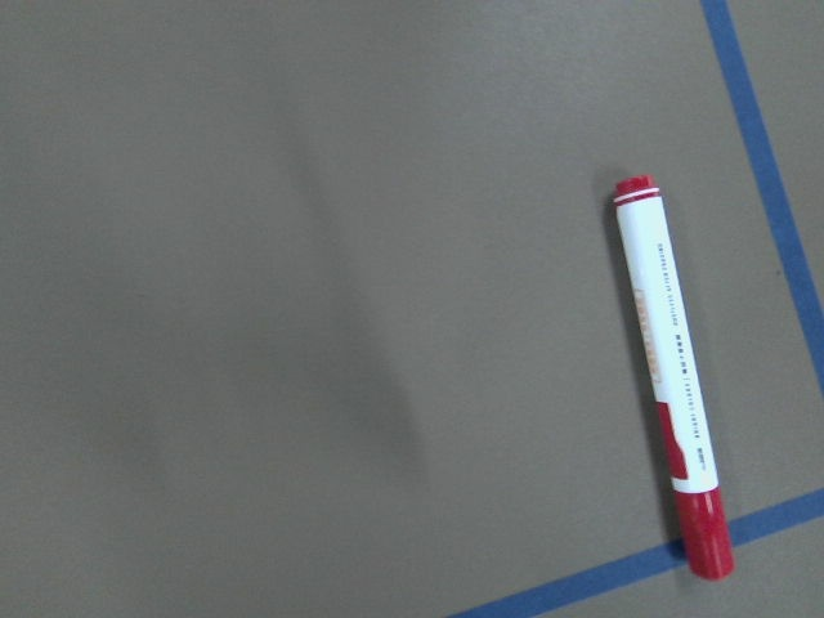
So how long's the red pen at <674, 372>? Best guess, 15.1 cm.
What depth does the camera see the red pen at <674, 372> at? Around 21.3 cm.
